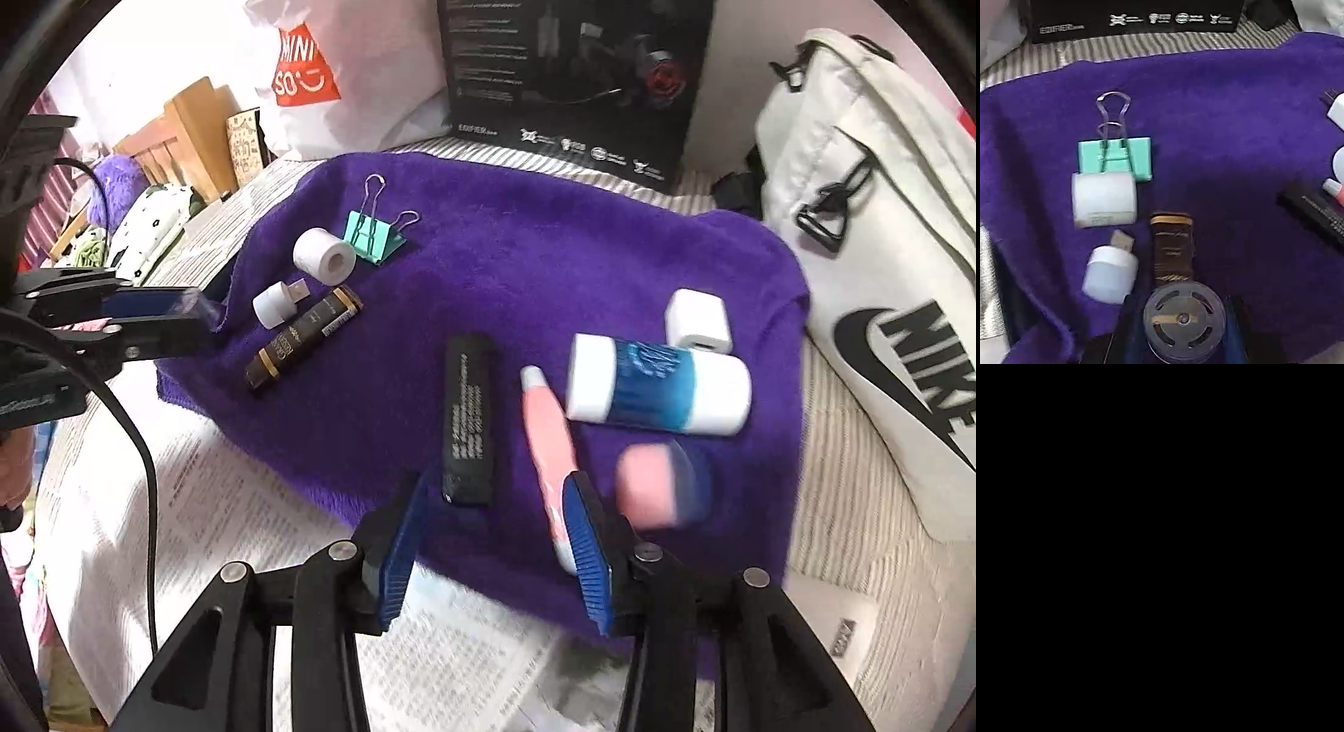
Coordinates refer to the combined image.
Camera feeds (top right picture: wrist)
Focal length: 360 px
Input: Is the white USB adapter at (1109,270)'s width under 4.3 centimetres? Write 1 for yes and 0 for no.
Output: 1
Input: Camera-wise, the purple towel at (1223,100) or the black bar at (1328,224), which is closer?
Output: the black bar
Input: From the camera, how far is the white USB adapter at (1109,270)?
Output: 16.1 centimetres
